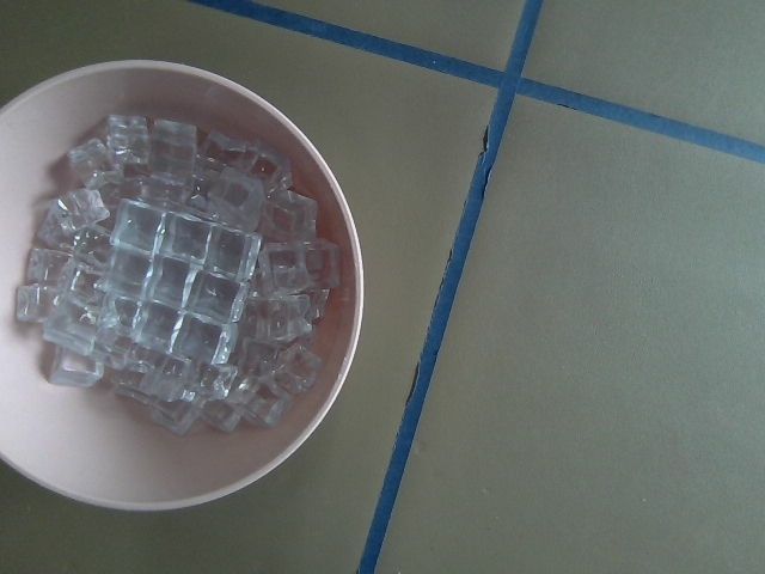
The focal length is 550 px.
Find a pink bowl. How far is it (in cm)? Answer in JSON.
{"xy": [86, 443], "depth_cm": 28.6}
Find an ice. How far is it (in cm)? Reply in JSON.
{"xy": [73, 370], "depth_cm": 29.7}
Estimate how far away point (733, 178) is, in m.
0.330
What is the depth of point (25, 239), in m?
0.297
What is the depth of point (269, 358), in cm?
29.5
